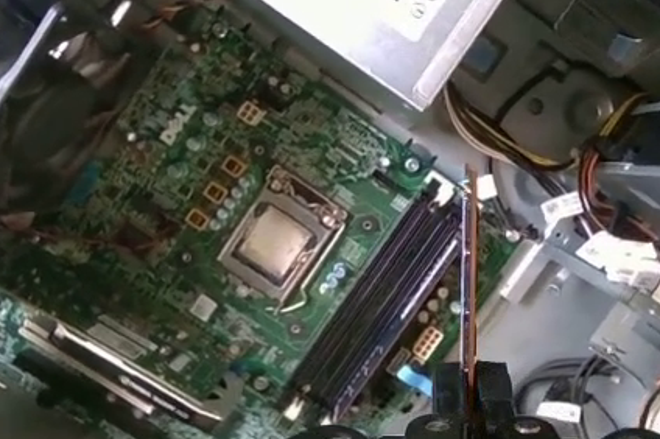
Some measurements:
For the processor socket seen at <290, 226>, is its width over 0.028 m? Write 1 for yes and 0 for no.
1

